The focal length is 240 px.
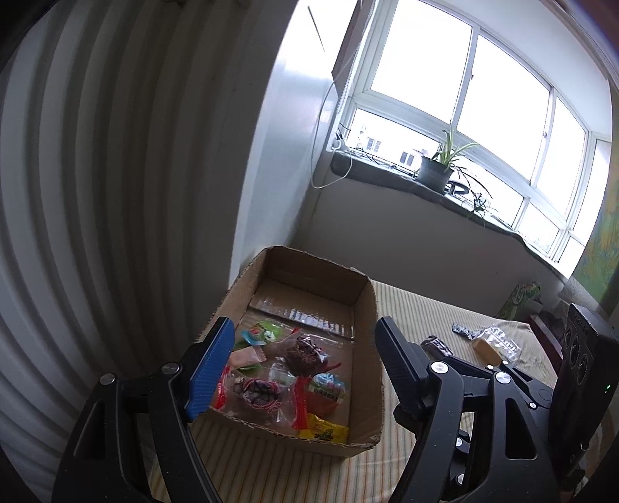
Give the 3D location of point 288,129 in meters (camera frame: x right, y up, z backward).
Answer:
(-0.021, 0.169, -0.282)

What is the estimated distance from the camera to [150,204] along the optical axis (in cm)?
21.5

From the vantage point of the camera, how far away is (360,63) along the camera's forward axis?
1.091m

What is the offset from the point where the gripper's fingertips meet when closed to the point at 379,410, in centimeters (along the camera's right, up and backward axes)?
(6.5, -9.6, -3.7)

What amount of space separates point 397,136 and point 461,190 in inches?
21.03

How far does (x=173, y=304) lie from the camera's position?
0.913 feet

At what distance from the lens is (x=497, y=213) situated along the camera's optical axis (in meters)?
1.375

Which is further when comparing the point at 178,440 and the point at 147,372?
the point at 147,372

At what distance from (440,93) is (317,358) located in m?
1.730

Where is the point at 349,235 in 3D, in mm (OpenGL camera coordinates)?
(166, 84, -866)

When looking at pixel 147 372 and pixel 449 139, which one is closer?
pixel 147 372

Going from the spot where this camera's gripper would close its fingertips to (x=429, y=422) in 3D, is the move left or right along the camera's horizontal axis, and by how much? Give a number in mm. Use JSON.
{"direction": "right", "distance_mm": 35}

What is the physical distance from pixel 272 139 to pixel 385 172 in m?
0.623

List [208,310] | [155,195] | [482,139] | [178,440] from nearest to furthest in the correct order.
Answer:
[178,440]
[155,195]
[208,310]
[482,139]

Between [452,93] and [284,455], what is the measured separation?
1880 millimetres

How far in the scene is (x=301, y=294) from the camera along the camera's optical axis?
1.201 feet

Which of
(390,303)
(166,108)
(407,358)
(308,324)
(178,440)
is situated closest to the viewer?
(178,440)

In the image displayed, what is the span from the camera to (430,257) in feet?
2.755

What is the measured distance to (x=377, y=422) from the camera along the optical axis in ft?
0.517

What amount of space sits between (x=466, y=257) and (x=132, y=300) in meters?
1.050

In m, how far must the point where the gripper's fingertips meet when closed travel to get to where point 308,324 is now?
0.193

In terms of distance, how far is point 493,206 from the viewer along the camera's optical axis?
4.474 feet

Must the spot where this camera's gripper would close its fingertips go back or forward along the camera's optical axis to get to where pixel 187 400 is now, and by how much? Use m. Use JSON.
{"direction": "back", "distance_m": 0.070}

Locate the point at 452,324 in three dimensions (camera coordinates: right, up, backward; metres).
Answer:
(0.305, -0.137, -0.409)

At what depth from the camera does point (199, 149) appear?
179mm

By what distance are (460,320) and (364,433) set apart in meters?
0.394

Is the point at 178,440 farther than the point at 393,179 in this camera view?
No
